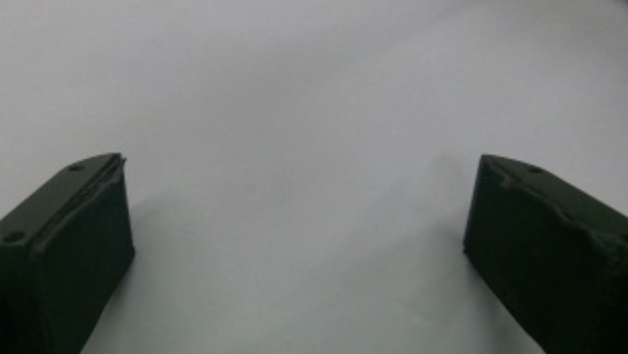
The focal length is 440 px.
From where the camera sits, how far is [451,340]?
0.100 metres

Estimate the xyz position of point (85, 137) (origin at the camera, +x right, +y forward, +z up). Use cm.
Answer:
(-6.2, 11.3, 1.1)

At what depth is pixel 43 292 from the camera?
6.2 cm

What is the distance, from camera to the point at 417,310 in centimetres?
10.2

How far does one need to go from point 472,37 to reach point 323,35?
4.6 centimetres

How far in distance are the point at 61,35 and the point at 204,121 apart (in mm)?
56

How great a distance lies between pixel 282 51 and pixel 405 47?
0.122 ft

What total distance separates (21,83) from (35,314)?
0.086m

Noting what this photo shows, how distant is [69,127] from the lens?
0.114 metres

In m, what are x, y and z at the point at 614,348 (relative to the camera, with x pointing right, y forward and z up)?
(0.043, 0.067, -0.025)

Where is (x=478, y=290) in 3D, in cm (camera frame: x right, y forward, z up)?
(3.8, 10.5, -2.7)

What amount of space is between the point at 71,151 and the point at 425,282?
0.317 ft

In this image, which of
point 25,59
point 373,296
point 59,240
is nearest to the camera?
point 59,240

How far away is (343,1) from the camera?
0.142 metres

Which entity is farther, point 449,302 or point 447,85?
point 447,85

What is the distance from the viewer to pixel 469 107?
0.128 m

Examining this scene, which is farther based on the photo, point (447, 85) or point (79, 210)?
point (447, 85)

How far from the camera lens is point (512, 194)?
8.2cm

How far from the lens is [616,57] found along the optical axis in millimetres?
140

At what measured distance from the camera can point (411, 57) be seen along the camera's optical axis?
0.134 metres

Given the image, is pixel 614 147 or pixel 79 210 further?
pixel 614 147

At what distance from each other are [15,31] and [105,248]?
9.1 cm

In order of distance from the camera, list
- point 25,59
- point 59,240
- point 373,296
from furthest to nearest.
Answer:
point 25,59, point 373,296, point 59,240
